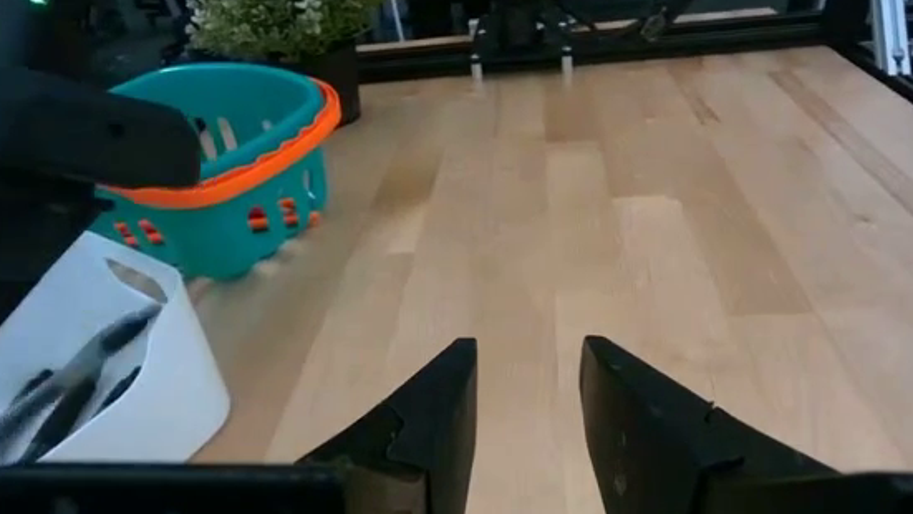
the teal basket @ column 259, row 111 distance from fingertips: 0.419 m
